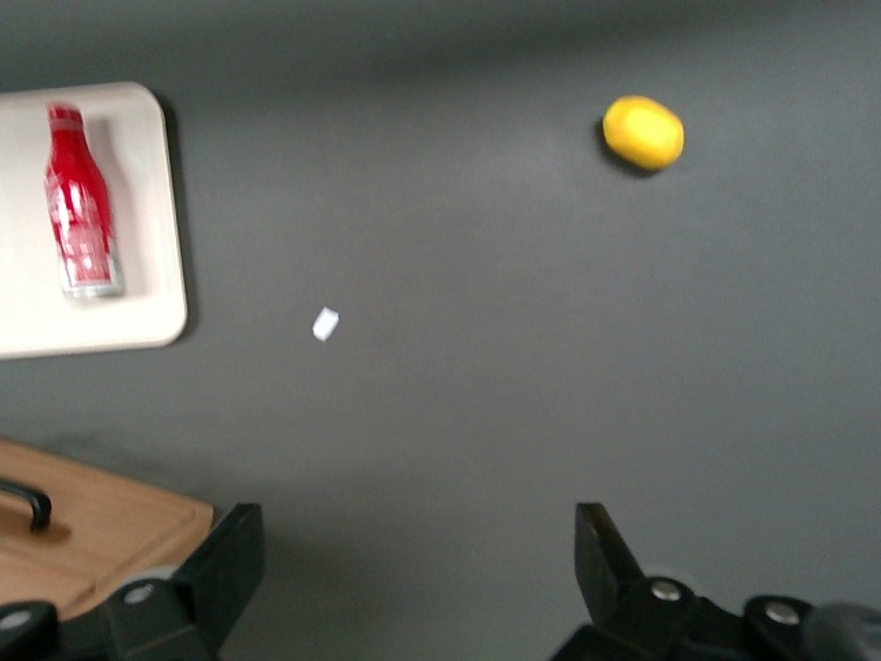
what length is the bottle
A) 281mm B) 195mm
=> B)
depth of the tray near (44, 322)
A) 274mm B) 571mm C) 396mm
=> B)
